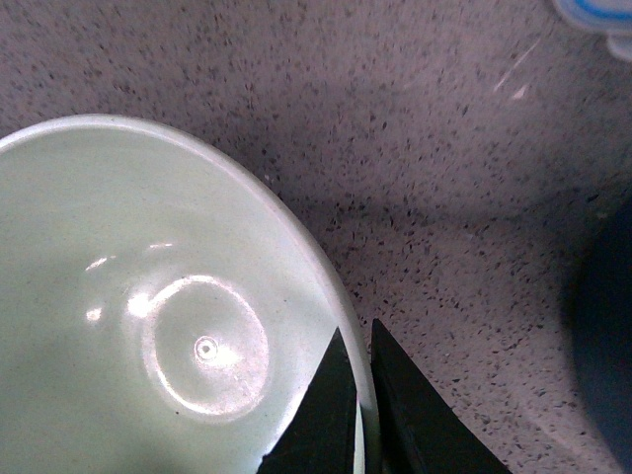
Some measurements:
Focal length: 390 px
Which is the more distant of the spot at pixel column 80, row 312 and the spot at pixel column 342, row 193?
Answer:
The farther one is the spot at pixel column 342, row 193.
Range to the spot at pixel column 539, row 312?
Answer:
The camera is 16.2 cm from the spot at pixel column 539, row 312.
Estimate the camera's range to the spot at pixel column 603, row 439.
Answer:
Maybe 15.6 cm.
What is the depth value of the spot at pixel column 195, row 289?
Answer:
Close to 14.6 cm.
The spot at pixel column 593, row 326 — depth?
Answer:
It's 14.9 cm away.
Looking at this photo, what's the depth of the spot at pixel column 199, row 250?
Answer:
It's 13.9 cm away.
